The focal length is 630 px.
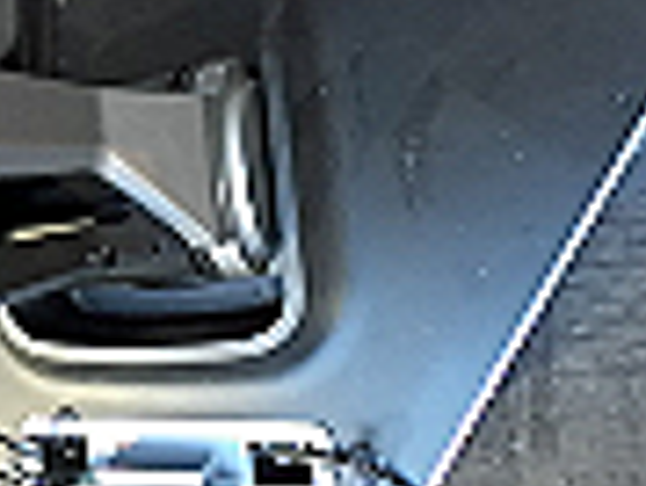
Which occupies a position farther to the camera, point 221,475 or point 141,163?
point 221,475

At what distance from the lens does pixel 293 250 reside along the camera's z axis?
1.206 ft

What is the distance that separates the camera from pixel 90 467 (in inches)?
16.56

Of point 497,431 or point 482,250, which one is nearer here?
point 482,250

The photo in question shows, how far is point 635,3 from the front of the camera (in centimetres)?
36.3

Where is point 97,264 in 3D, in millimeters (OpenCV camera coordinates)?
(-90, 9, 244)

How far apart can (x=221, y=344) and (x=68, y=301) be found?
14.9 cm

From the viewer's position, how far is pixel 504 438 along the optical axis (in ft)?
2.255

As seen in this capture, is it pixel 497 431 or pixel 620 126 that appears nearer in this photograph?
pixel 620 126

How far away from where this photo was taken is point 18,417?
431mm

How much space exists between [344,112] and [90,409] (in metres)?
0.259

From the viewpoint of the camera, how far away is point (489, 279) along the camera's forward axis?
1.234 feet

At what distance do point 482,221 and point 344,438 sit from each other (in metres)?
0.151

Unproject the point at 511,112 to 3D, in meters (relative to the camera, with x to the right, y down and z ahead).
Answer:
(0.103, -0.073, 0.373)

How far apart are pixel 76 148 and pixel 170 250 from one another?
0.088m

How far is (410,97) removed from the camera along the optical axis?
382 mm

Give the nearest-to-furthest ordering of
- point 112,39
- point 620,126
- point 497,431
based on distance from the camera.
point 620,126 → point 112,39 → point 497,431

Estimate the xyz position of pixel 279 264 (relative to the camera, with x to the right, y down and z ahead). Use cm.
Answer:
(-2.6, 1.3, 36.9)

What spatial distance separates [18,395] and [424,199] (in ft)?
1.018

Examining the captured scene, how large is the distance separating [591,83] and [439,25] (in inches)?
3.42

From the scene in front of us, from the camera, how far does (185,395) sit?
404 millimetres

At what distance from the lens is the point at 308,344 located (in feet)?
1.288

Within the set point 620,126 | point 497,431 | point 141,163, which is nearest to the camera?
point 141,163
